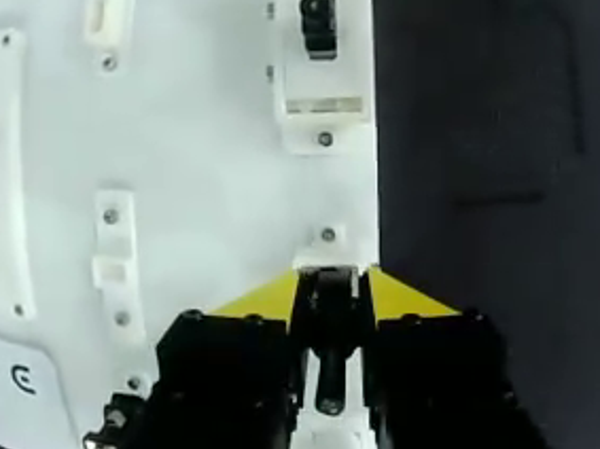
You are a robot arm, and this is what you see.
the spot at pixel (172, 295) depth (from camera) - 0.162 metres.
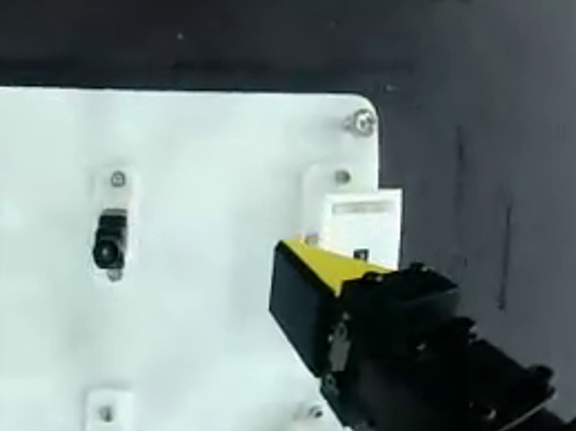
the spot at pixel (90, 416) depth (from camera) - 0.151 metres.
